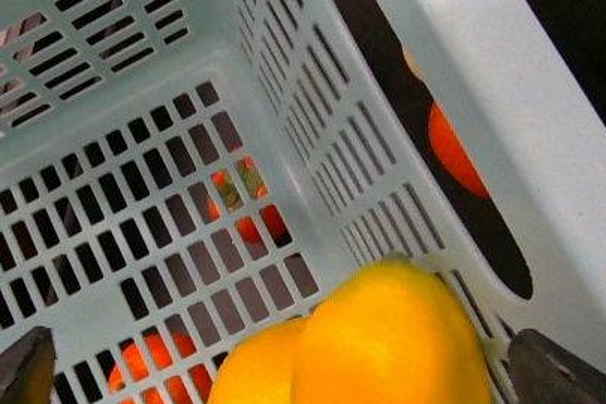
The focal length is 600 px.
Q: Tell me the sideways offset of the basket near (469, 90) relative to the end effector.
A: 0.037 m right to line up with the basket near (469, 90).
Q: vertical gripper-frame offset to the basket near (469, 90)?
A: Shift 0.034 m up to line up.
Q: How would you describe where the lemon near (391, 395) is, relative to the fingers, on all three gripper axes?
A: That's 0.039 m right, 0.060 m down and 0.047 m forward.
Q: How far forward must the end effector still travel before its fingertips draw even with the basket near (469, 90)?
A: 0.034 m or so.
